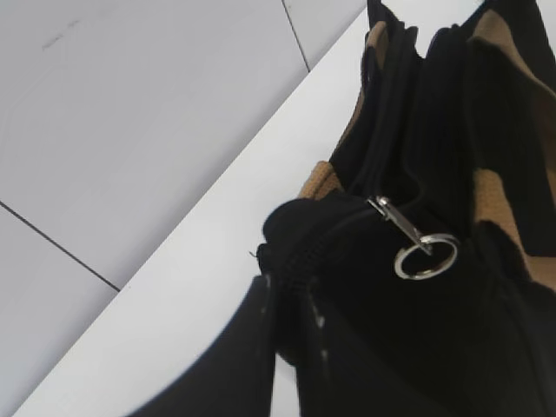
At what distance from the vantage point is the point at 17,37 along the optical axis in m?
0.363

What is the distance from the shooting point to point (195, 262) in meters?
0.403

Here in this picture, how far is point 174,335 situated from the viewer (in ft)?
1.192

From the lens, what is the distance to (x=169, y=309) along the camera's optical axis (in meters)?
0.382

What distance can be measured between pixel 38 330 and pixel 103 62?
0.291 m

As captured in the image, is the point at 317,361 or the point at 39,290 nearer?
the point at 317,361

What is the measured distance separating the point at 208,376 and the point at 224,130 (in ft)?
1.648

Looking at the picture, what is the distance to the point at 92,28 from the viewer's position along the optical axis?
0.402 meters

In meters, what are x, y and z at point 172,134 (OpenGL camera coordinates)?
(-0.128, 0.073, -0.503)

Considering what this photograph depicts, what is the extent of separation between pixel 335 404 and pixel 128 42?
1.453 feet

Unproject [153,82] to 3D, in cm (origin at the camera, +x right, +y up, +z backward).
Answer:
(-13.9, 12.4, -46.6)

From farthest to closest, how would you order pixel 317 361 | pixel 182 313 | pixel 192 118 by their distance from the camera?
pixel 192 118 > pixel 182 313 > pixel 317 361

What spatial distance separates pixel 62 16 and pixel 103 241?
0.234 meters

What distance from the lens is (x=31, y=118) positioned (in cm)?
39.3

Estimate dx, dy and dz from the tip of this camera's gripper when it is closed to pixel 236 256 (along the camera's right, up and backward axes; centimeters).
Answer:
(-4.2, -2.3, -27.0)

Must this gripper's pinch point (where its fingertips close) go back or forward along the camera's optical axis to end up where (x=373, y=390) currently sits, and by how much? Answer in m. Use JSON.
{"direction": "back", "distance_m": 0.052}

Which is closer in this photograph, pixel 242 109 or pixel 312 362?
pixel 312 362

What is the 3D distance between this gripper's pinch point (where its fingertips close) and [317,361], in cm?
4.4

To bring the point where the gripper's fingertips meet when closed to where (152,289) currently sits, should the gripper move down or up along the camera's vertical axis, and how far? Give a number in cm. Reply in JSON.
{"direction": "down", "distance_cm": 5.6}

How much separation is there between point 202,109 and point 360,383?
1.591ft

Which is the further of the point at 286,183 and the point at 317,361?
the point at 286,183

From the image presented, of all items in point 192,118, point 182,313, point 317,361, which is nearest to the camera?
point 317,361

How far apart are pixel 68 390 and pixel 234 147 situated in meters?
0.334

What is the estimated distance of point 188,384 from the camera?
0.227 ft

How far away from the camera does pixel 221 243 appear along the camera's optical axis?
406 millimetres

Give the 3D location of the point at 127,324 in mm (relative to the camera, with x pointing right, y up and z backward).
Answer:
(-140, -117, -392)

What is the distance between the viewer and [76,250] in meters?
0.465
